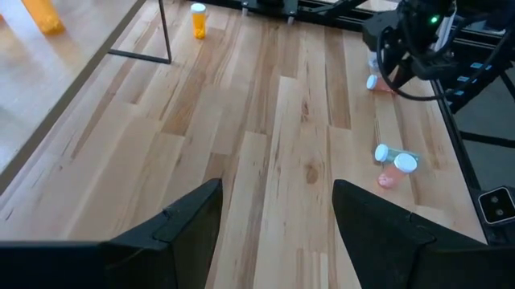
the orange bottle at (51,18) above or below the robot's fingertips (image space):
above
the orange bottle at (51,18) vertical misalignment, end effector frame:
3.5 inches up
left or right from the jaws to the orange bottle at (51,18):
left
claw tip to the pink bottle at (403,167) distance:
11.5 inches
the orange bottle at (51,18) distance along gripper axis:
7.8 inches
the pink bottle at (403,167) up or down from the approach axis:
down
